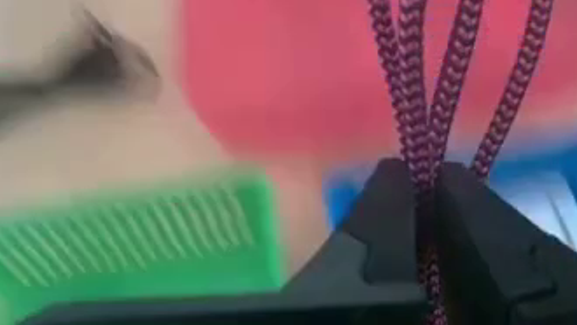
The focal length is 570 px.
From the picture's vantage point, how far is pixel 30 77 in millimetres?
397

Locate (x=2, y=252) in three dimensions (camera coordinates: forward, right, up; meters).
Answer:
(0.291, -0.129, -0.040)

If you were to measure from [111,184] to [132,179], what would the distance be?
1.2cm

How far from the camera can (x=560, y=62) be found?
0.351m

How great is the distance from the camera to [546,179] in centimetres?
28.4

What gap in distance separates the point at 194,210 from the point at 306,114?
108 millimetres

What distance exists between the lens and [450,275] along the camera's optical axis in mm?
83

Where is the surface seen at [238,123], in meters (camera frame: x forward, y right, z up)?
(0.343, -0.028, 0.024)

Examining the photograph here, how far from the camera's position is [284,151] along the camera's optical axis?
1.151 ft

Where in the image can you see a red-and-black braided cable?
(457, 6)

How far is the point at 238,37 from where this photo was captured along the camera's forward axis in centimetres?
39.9

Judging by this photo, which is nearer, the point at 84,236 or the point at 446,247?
the point at 446,247

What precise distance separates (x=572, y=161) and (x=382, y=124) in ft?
0.389

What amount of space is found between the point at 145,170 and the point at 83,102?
70 mm

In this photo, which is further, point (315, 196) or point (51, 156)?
point (51, 156)

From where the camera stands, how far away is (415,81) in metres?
0.093

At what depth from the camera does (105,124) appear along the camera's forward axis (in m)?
0.373
